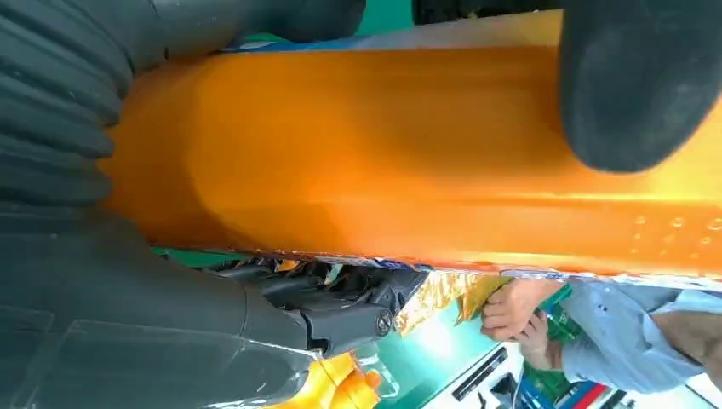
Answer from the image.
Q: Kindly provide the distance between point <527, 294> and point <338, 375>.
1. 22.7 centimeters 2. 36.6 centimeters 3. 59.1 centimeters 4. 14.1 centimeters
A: 2
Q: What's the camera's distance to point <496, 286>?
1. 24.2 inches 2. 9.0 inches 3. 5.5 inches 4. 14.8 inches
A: 1
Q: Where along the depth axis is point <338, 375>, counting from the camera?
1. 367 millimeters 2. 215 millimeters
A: 1
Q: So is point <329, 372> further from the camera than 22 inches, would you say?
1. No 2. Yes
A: 1
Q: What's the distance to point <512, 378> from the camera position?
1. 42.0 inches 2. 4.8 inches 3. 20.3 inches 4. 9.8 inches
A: 1
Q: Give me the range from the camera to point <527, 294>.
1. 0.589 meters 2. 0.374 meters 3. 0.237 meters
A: 1
